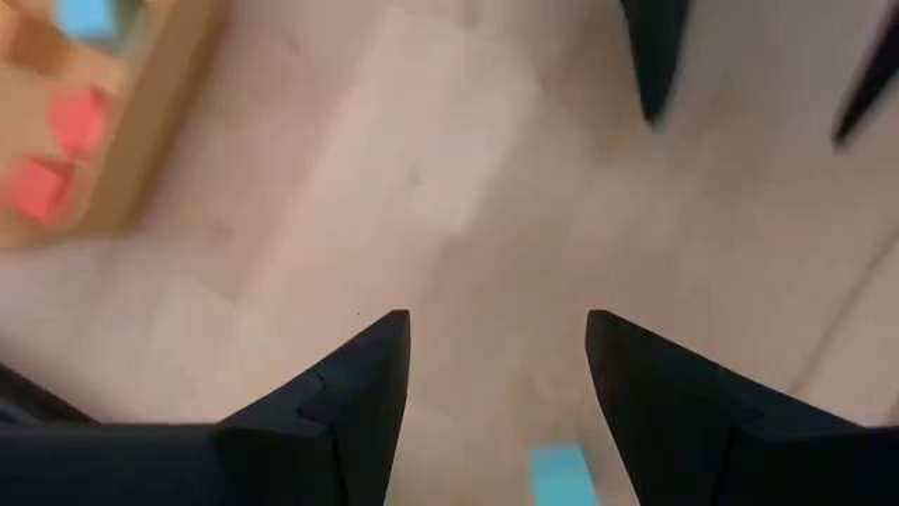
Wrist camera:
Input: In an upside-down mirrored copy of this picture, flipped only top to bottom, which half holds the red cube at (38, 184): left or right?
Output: left
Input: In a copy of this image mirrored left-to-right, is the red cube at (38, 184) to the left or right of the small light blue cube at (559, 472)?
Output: right
